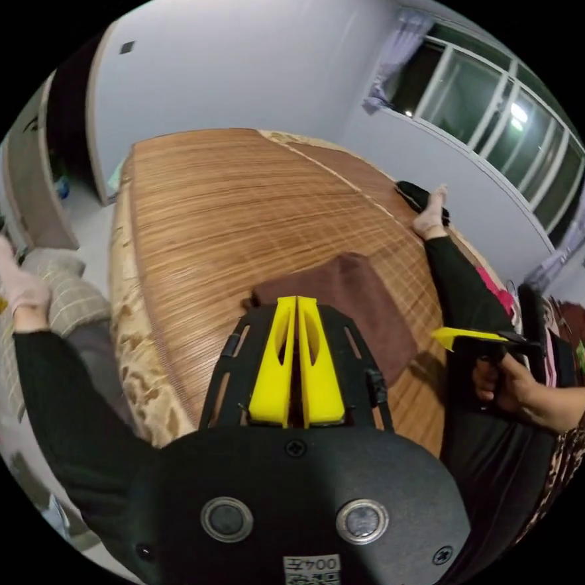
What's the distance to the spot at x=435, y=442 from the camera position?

0.221 m

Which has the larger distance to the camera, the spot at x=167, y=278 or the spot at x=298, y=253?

the spot at x=298, y=253

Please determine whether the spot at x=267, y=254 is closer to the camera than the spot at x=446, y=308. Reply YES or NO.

YES

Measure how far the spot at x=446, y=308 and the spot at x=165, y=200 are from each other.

0.829 m

